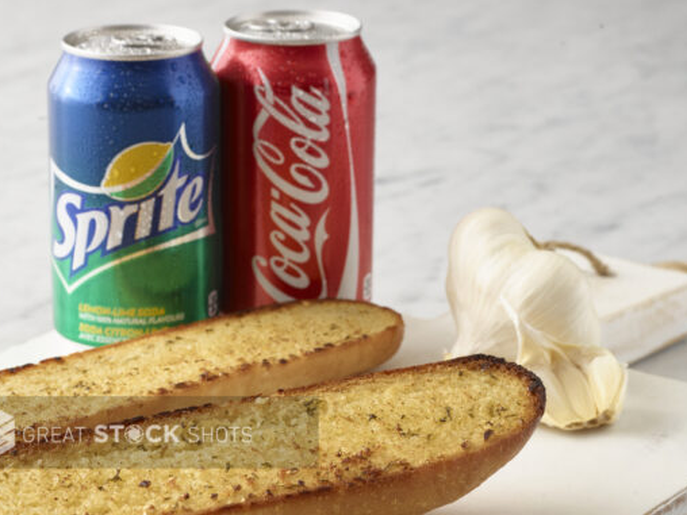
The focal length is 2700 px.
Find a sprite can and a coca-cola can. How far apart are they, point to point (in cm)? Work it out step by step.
Sprite can: at (133, 184), depth ≈ 105.3 cm
Coca-cola can: at (295, 157), depth ≈ 106.9 cm
Gap across the image ≈ 6.5 cm
Depth gap = 106.9 - 105.3 = 1.6 cm
Distance = √(gap across the image² + depth gap²) = √(6.5² + 1.6²) = 6.7 cm
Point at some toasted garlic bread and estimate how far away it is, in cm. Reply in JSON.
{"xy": [235, 496], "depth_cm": 88.3}
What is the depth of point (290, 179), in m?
1.073
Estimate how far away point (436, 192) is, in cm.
137.3
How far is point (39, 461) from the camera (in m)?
0.914
